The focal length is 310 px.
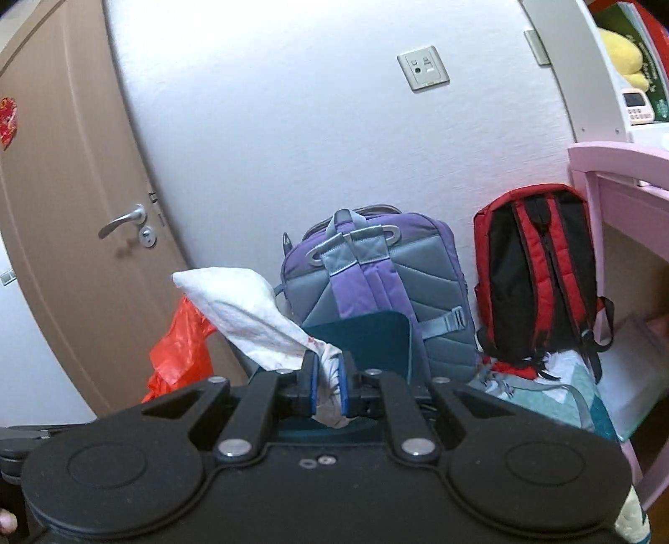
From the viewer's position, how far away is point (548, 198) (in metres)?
0.484

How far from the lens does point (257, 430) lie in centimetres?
6.3

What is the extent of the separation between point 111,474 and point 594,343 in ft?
2.507

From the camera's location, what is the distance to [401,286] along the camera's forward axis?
0.470 meters

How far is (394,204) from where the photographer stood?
2.106 ft

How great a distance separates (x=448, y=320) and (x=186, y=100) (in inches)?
31.42

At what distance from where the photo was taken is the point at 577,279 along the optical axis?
1.562ft

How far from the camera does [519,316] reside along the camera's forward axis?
0.542 m

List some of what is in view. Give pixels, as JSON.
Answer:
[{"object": "white tissue", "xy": [251, 309]}]

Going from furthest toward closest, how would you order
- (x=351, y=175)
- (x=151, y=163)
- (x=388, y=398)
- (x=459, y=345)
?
1. (x=151, y=163)
2. (x=351, y=175)
3. (x=459, y=345)
4. (x=388, y=398)

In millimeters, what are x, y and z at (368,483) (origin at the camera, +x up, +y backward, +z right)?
(-35, -47, 7)

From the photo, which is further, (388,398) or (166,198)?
(166,198)

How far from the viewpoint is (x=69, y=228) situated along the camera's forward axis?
681mm

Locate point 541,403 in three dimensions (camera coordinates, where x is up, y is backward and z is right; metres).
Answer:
(-0.231, -0.473, 0.414)

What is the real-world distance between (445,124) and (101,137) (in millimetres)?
857

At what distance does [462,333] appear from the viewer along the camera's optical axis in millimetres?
530

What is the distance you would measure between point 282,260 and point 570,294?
0.666m

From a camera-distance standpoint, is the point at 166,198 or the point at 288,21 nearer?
the point at 288,21
